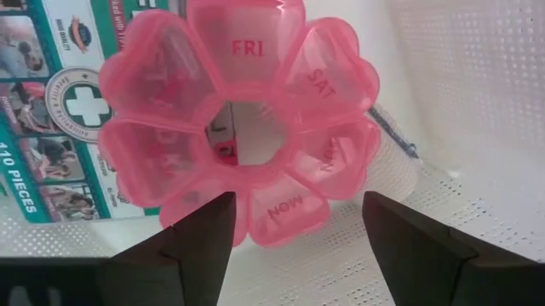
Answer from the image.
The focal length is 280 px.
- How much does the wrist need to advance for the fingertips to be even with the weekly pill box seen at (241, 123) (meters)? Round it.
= 0.06
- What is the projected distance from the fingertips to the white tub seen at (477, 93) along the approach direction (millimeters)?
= 63
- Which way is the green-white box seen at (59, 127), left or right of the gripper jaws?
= left
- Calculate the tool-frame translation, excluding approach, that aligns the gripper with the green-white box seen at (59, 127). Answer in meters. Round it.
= left: 0.11, then up: 0.02
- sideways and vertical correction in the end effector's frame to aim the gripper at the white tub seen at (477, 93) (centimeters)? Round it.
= right: 11, then up: 3
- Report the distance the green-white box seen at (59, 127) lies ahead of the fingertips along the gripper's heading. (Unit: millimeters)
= 33
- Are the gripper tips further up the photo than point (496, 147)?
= no
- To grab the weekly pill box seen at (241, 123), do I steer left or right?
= left
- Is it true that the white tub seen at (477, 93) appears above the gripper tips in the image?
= yes
